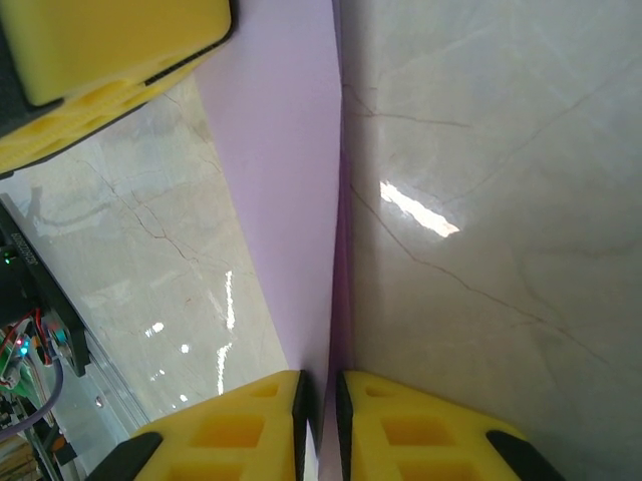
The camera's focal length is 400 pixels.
Operator: Between the point at (x=445, y=229) and the point at (x=26, y=354), which is nearer the lens? Use a full sentence.
Robot: Of the point at (x=26, y=354) and the point at (x=445, y=229), nearest the camera position is the point at (x=445, y=229).
Operator: Checking: how far is the point at (x=324, y=369) from my camera right now? Use a full sentence.
Robot: In this image, the depth of the point at (x=324, y=369) is roughly 9.3 cm.
Operator: Work out how far the point at (x=277, y=404) is from the camera's viewpoint. Use a full sentence.
Robot: From the look of it, the point at (x=277, y=404) is 7.2 cm from the camera.
Operator: Range to the point at (x=217, y=426)? Use a full sentence.
Robot: The camera depth at the point at (x=217, y=426) is 7.0 cm.
Operator: What distance separates the point at (x=387, y=98) from the camera? Use a full sentence.
Robot: The camera depth at the point at (x=387, y=98) is 6.2 cm.
Operator: the depth at the point at (x=582, y=186)? Use a full sentence.
Robot: In camera coordinates, the point at (x=582, y=186) has a depth of 4.8 cm.
Operator: Tell me the distance between the point at (x=324, y=369) and the point at (x=217, y=426). Use a full sentence.
Robot: As the crow flies, the point at (x=324, y=369) to the point at (x=217, y=426) is 3.1 cm.
Operator: What's the as-the-crow-flies distance from the point at (x=445, y=229) to the point at (x=582, y=186)? Use a full sentence.
Robot: The point at (x=445, y=229) and the point at (x=582, y=186) sit about 2.0 cm from each other.
